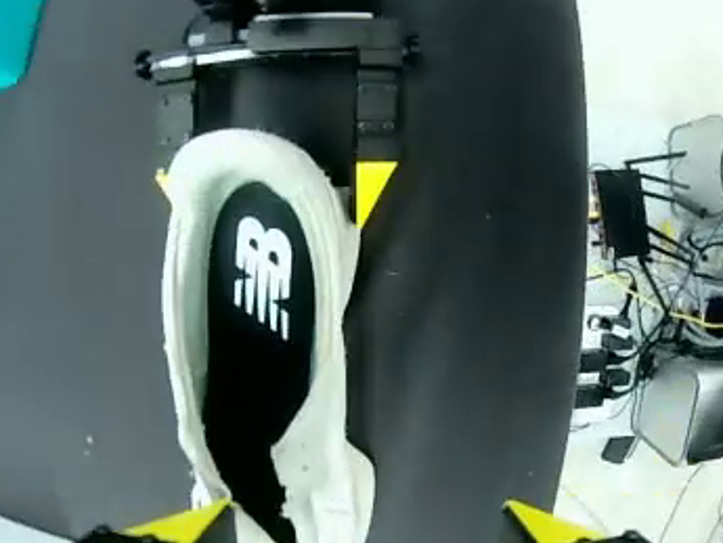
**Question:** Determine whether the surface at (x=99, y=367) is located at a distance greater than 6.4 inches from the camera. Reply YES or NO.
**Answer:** YES

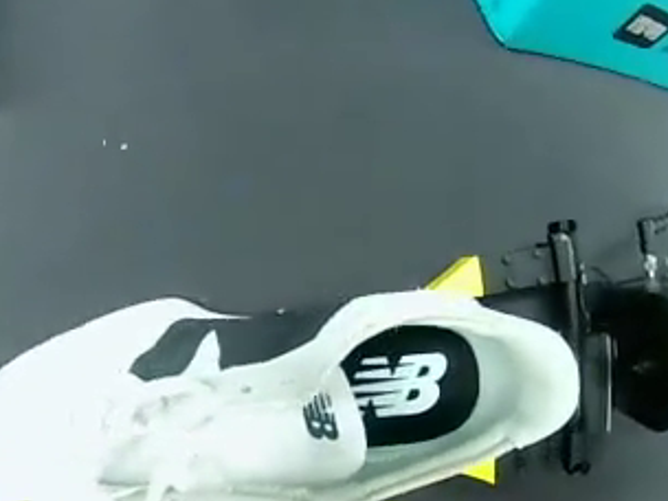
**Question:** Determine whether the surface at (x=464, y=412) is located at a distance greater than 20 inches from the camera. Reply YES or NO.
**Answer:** NO

